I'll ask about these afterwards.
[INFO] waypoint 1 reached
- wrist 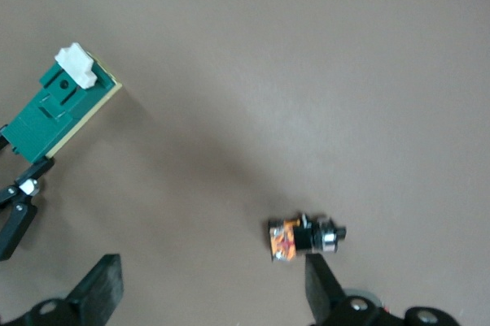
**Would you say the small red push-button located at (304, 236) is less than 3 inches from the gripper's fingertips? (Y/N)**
N

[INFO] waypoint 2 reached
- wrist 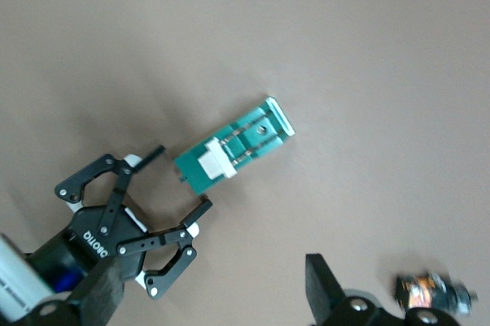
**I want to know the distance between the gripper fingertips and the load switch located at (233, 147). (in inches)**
About 6.3 inches from the load switch located at (233, 147).

